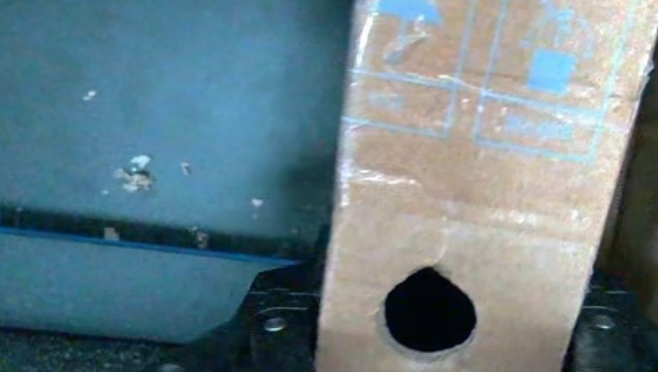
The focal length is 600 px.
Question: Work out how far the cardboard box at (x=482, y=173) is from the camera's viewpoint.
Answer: 101 mm.

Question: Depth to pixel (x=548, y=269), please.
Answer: 104 mm.

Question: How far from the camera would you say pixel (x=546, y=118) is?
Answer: 98 mm.

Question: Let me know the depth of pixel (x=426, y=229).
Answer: 104 mm.

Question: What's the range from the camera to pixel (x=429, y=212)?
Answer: 103 mm.

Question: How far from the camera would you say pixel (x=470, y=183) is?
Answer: 102 mm.

